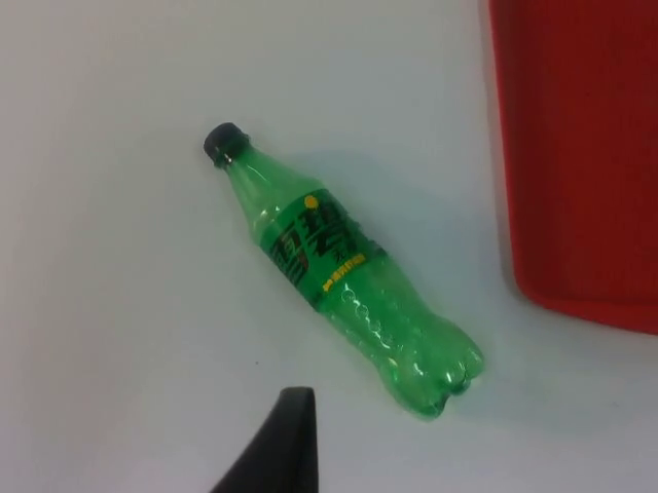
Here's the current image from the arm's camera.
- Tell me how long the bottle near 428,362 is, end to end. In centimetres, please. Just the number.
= 24.0
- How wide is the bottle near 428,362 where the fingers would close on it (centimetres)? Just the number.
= 5.5
